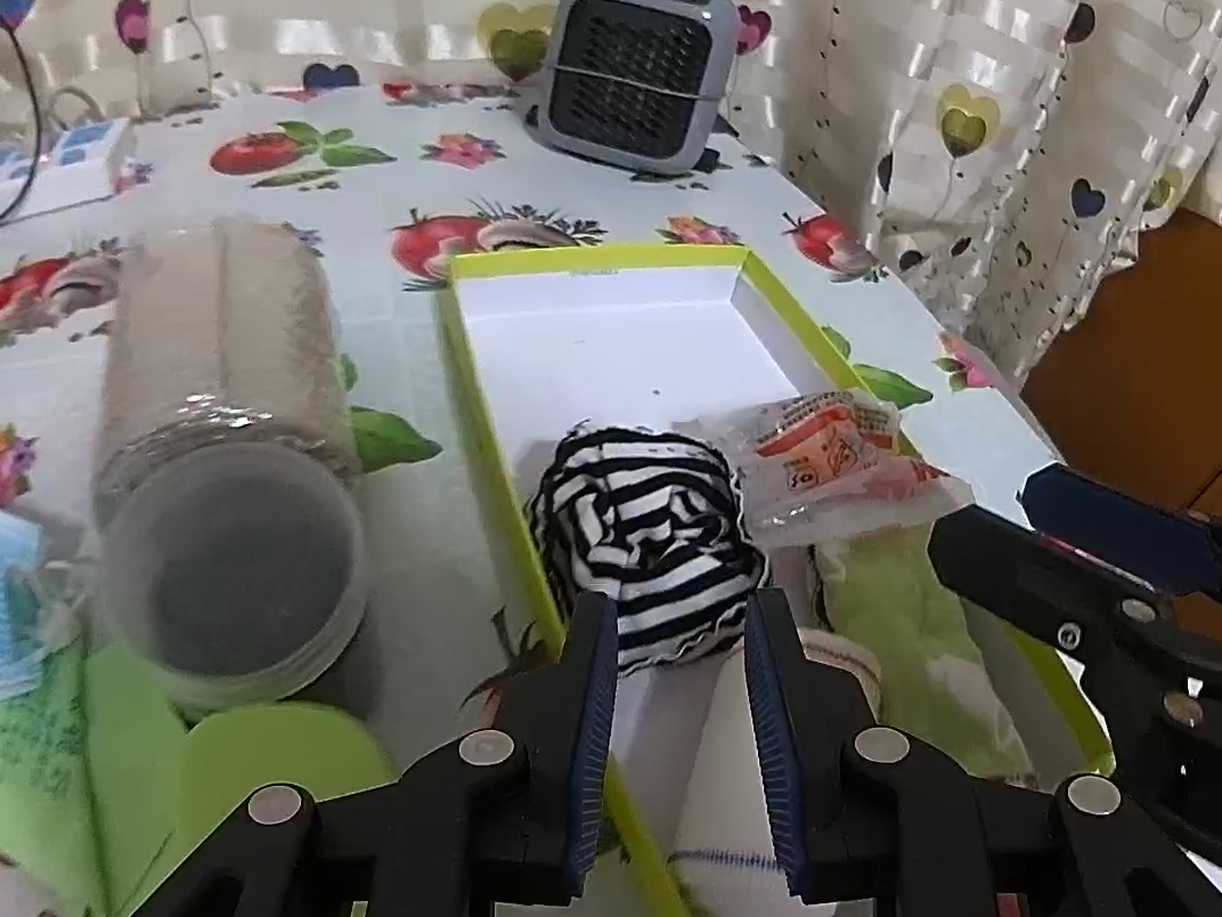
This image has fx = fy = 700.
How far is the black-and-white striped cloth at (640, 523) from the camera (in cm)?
21.4
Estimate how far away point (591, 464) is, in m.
0.216
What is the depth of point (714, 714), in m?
0.169
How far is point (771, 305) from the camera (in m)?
0.330
